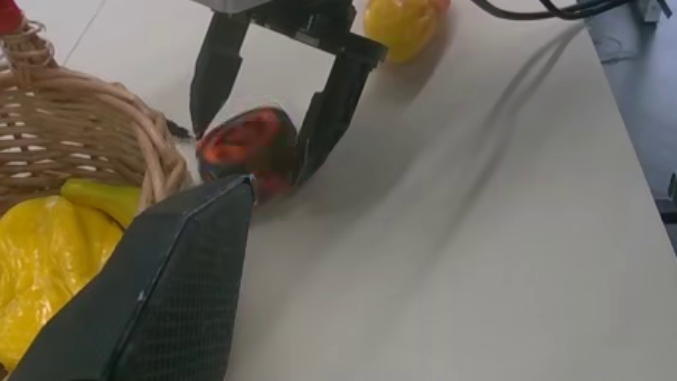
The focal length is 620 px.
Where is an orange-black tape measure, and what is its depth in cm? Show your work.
Location: (255, 142)
Opposite edges: (196, 153), (295, 153)
Apparent size = 295 − 196 = 99 px
True size ≈ 5.2 cm
Depth = focal length × true size / apparent size = 620 × 5.2 / 99 = 32.6 cm
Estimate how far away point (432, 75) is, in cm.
39.9
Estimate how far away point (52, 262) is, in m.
0.255
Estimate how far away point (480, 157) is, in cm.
34.6
